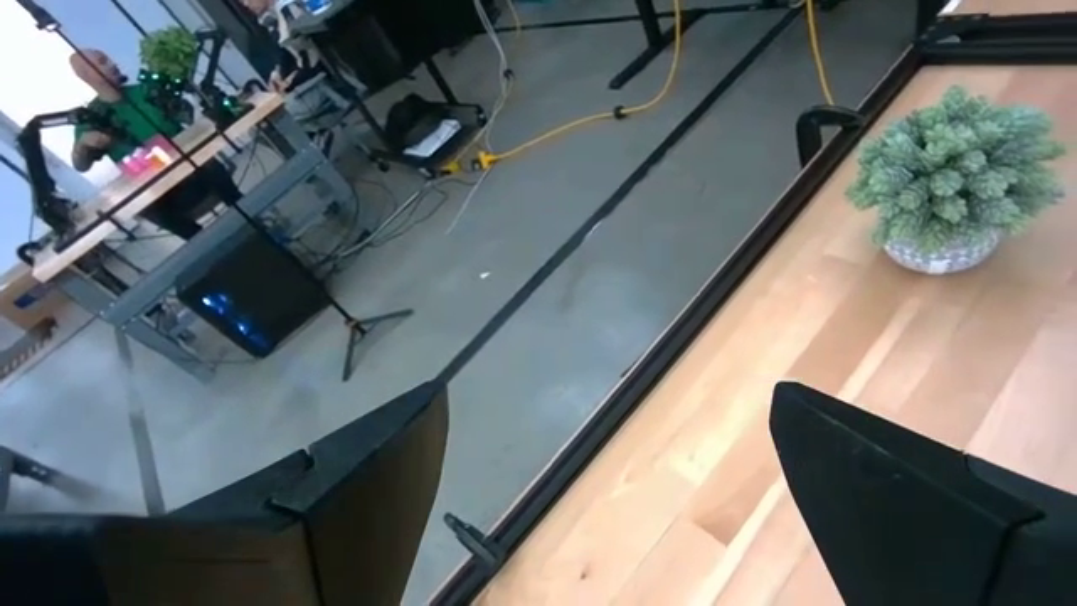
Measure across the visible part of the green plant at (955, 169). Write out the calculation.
Actual span: about 11.9 cm
Endpoints: (919, 110), (994, 232)
Span in pixels = sqrt((994 - 919)^2 + (232 - 110)^2) = 143 px
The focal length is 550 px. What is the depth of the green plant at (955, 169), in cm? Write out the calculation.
Depth = focal length * actual span / span in pixels = 550 * 11.9 / 143 = 45.8 cm
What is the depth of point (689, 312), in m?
0.58
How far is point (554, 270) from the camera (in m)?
2.13
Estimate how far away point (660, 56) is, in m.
2.99
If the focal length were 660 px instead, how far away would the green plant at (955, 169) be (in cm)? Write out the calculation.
Depth = focal length * actual span / span in pixels = 660 * 11.9 / 143 = 54.9 cm
